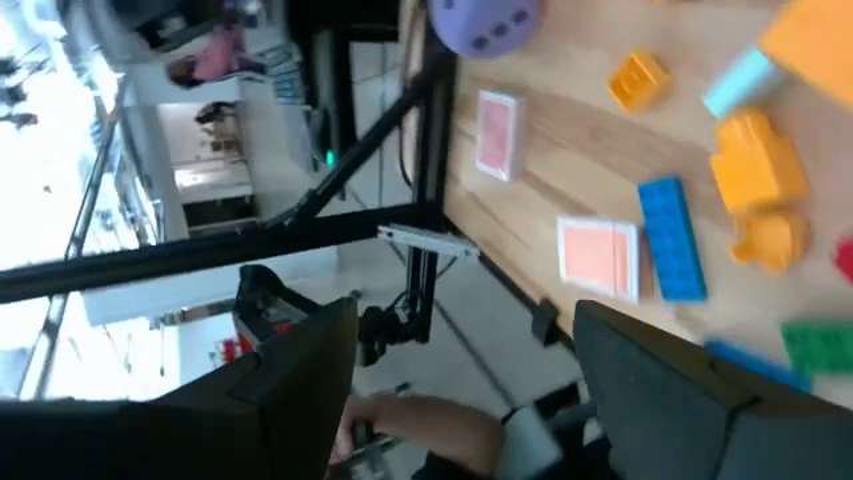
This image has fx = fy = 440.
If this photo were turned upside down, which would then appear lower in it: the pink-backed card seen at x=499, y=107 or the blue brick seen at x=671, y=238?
the pink-backed card
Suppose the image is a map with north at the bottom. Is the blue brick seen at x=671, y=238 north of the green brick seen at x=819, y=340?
no
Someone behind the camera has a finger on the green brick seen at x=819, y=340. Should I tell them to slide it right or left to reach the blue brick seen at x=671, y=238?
left
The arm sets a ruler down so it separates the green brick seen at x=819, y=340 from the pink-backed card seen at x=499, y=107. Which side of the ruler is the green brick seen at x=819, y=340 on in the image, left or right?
right
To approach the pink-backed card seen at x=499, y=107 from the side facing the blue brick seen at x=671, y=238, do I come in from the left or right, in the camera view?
right
